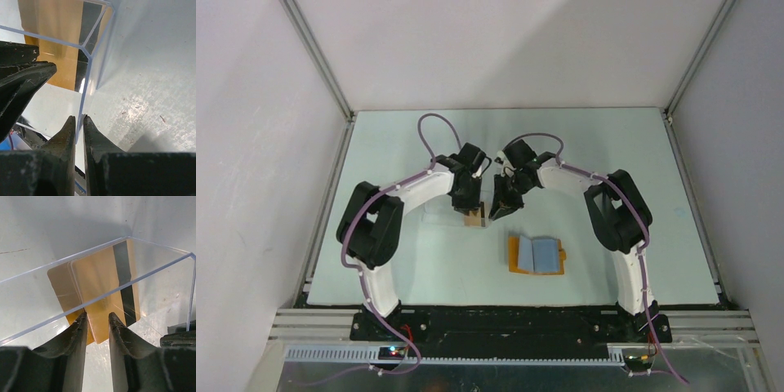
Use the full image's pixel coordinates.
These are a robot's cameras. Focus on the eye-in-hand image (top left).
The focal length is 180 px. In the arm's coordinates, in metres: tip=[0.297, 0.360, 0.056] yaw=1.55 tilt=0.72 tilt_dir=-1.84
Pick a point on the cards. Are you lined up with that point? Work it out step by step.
Cards: at (57, 24)
Spot straight below the gripper: (107, 94)
Offset right in the image ≈ -0.035 m
Offset up in the image ≈ 0.066 m
Image right, in the arm's axes = (cos(yaw), sin(yaw)) = (cos(1.55), sin(1.55)) = (0.021, 1.000)
Image up, in the arm's axes = (-sin(yaw), cos(yaw)) = (-1.000, 0.021)
Move = offset right · image right + offset up · image up = -0.035 · (0.021, 1.000) + 0.066 · (-1.000, 0.021) = (-0.067, -0.034) m
Target = tip + move = (0.297, 0.360) + (-0.067, -0.034) = (0.230, 0.326) m
Distance to move = √((-0.067)² + (-0.034)²) = 0.075 m
Lined up (within 0.02 m)? 0.075 ≥ 0.02, so no
